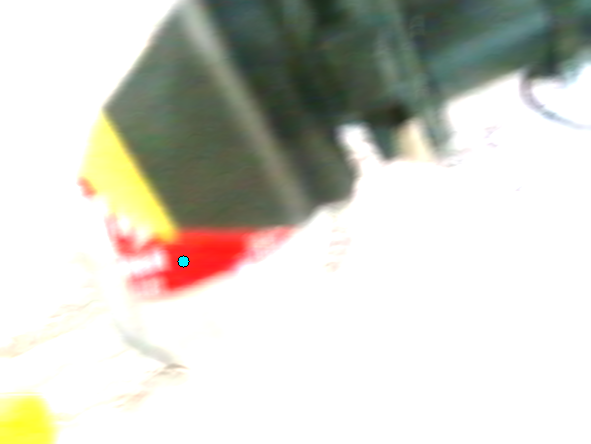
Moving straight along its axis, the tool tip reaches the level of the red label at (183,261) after 8 cm.
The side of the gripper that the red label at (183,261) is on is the left.
